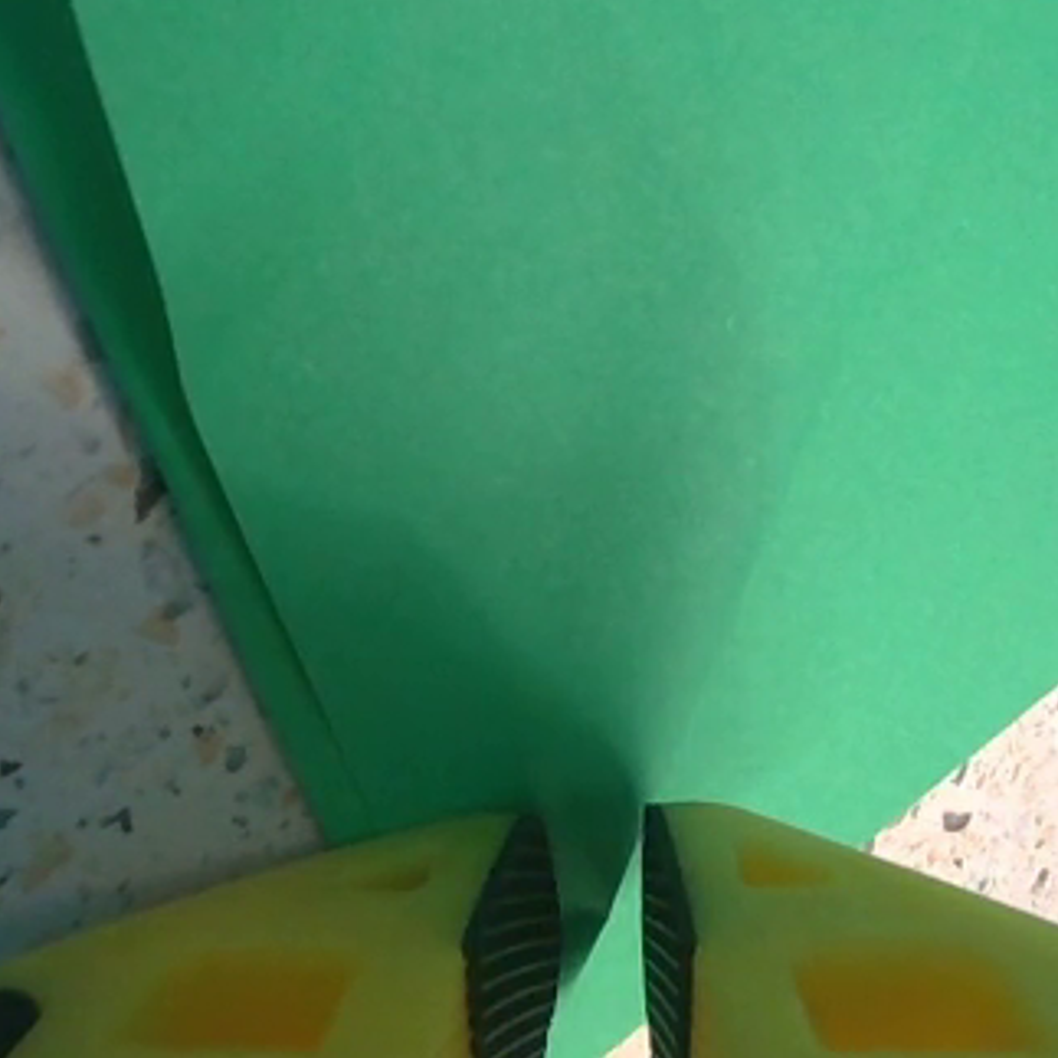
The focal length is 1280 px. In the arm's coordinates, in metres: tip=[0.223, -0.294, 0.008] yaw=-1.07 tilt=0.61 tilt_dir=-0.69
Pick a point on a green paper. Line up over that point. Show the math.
Green paper: pixel (660, 266)
Spot straight below the gripper: (574, 860)
Gap right in the image ≈ 0.006 m
Gap up in the image ≈ 0.044 m
Image right, in the arm's axes = (cos(yaw), sin(yaw)) = (cos(-1.07), sin(-1.07)) = (0.480, -0.877)
Image up, in the arm's axes = (-sin(yaw), cos(yaw)) = (0.877, 0.480)
Move = gap right × image right + gap up × image up = 0.006 × (0.480, -0.877) + 0.044 × (0.877, 0.480) = (0.041, 0.016) m
Goal = tip + move = (0.223, -0.294) + (0.041, 0.016) = (0.264, -0.278) m
Length of the move = √(0.041² + 0.016²) = 0.044 m
Already lined up (within 0.02 m)? 0.044 ≥ 0.02, so no
